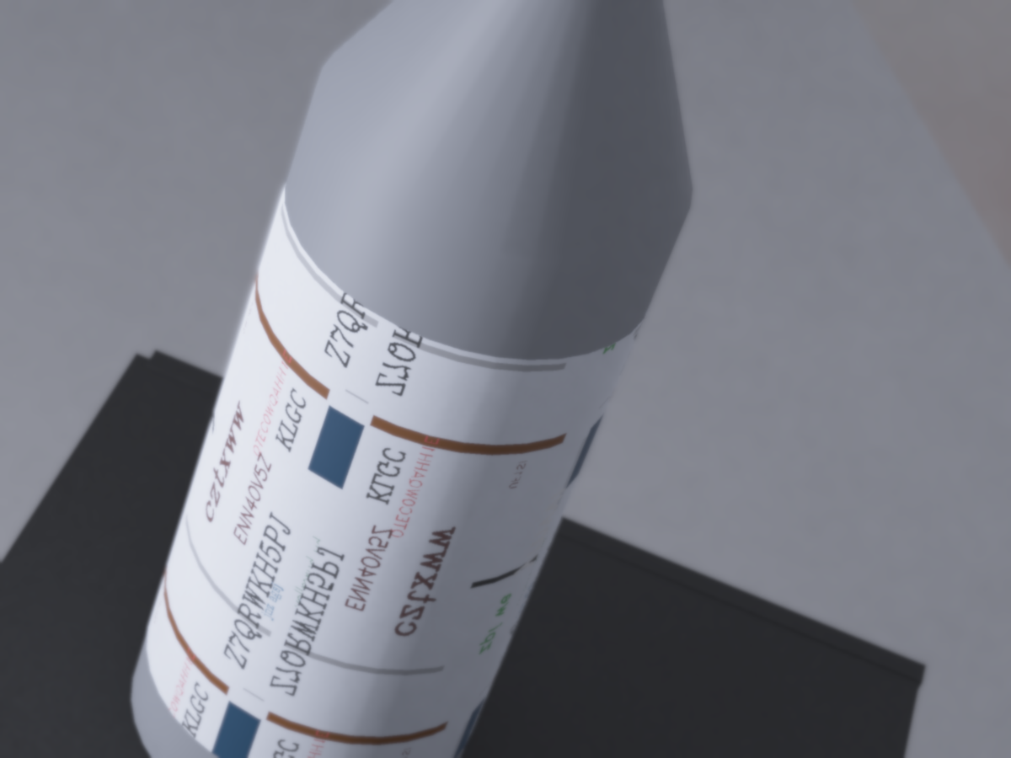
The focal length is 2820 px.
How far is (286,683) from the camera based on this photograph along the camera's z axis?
532mm

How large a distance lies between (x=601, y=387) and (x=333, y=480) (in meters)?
0.05

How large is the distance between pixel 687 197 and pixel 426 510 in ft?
0.24

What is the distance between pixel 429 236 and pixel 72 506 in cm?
17.4

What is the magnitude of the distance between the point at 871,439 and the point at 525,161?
32.63 inches

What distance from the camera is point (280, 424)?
19.86 inches

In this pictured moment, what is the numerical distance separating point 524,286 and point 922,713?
70.6 centimetres

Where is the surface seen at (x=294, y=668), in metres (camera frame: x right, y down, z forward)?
(-0.040, 0.054, 0.529)

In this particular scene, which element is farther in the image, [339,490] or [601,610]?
[601,610]

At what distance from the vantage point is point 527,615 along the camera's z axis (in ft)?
2.06

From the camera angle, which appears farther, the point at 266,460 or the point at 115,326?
the point at 115,326

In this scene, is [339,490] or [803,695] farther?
[803,695]

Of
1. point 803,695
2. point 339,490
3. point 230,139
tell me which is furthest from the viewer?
point 230,139

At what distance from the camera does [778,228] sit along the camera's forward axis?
138.5 cm

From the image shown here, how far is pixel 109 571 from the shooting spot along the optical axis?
60.1 centimetres

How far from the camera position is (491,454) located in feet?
1.63

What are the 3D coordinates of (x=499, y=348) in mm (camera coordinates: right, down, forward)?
(-1, -5, 480)

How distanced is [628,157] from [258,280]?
0.08 m

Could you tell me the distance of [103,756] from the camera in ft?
1.84

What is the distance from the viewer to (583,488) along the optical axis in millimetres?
1187

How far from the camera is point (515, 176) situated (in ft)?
1.52

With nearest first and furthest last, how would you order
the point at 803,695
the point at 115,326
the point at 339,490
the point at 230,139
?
the point at 339,490
the point at 803,695
the point at 115,326
the point at 230,139

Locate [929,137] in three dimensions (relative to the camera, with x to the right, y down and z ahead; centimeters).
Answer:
(22.5, -12.8, 149.6)
